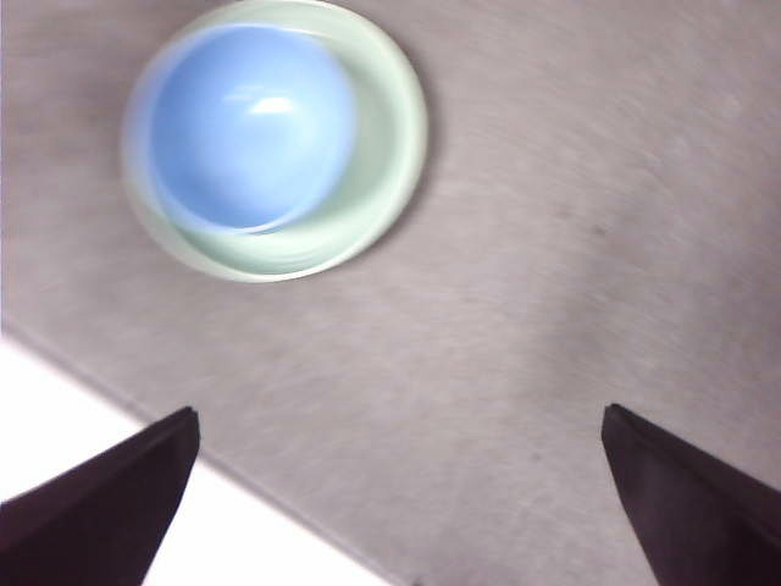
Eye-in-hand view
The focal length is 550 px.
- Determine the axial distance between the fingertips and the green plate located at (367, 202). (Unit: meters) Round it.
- about 0.26m
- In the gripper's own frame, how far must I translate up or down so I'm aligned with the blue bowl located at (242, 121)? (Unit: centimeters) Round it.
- 4cm up
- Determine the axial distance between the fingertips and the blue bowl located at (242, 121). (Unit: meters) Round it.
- about 0.30m
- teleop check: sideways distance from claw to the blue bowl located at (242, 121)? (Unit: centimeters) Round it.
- 11cm to the left
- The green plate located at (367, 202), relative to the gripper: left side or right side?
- left
